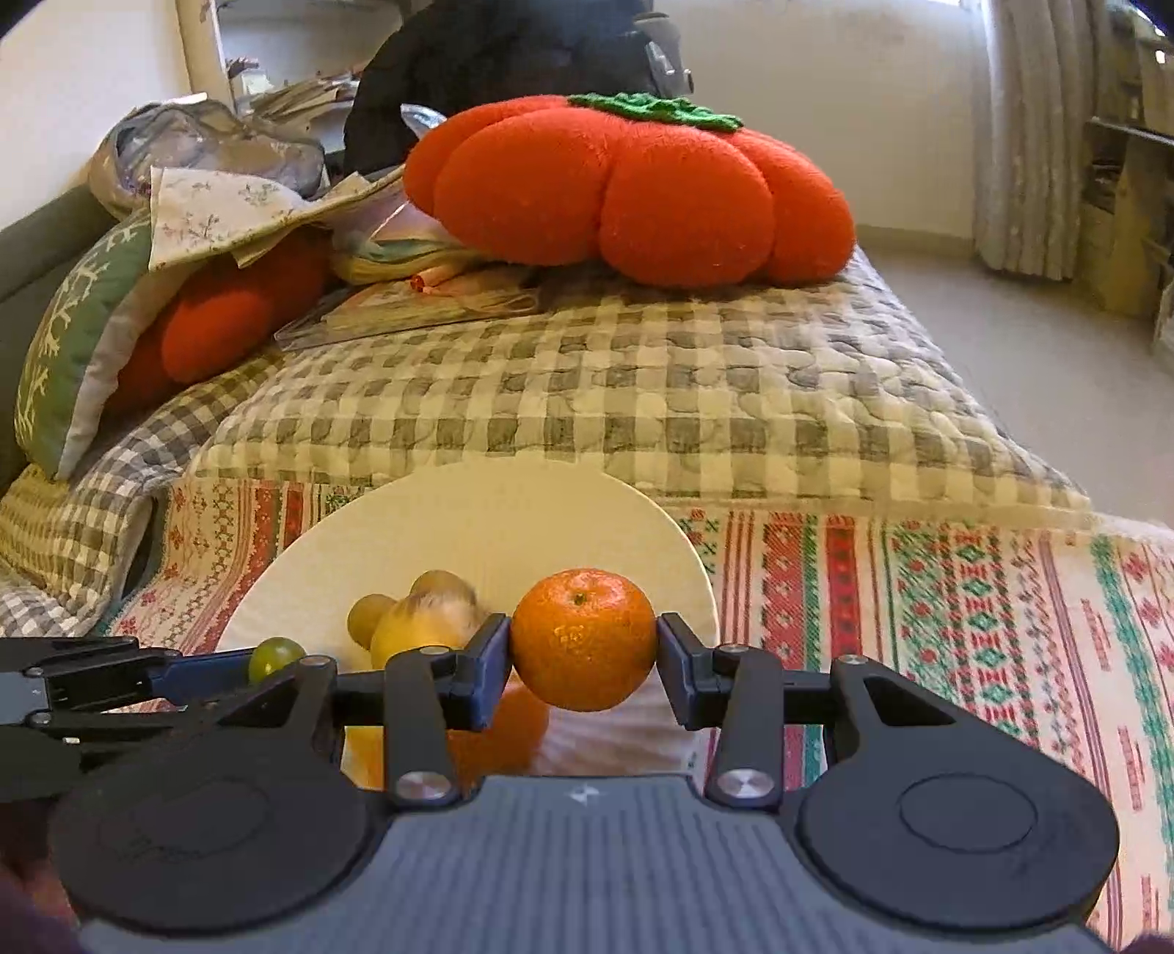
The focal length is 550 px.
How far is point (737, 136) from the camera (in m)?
0.335
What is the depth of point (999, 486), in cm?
21.6
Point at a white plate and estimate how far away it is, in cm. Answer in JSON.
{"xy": [511, 521], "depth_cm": 25.4}
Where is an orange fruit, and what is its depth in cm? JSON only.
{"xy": [585, 627], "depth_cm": 12.4}
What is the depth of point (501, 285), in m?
0.424
